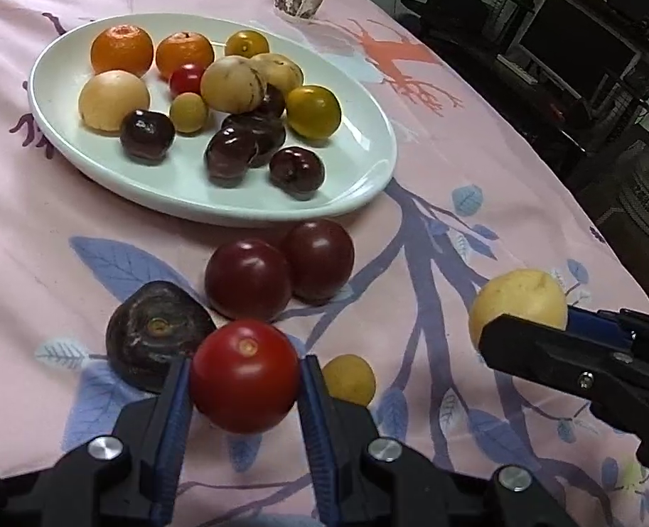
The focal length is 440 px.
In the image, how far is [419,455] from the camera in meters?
0.081

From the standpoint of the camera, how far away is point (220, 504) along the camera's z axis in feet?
0.471

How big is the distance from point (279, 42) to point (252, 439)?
1.102ft

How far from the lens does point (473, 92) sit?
0.528 meters

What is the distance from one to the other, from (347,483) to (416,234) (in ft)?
0.775

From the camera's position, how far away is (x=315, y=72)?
1.181 feet

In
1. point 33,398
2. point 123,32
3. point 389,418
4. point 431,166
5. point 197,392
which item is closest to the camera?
point 197,392

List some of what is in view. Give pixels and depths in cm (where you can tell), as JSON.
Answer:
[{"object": "red tomato", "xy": [244, 375], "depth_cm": 11.0}, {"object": "small yellow fruit", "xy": [349, 378], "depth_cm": 18.0}, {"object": "white oval plate", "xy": [356, 173]}, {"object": "dark flat fruit", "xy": [151, 327], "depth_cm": 16.0}]

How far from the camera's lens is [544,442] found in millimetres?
225

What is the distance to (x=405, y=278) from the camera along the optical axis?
0.880 ft

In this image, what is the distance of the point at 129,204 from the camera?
0.218 metres

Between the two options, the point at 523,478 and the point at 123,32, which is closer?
the point at 523,478

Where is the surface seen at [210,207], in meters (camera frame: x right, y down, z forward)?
(-0.052, -0.026, 0.194)

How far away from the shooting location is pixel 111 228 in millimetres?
206

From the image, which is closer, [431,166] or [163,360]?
[163,360]

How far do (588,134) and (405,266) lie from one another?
106.4 centimetres

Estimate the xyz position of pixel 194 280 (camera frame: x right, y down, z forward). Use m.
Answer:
(-0.063, 0.009, 0.206)

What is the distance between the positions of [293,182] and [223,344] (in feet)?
0.508
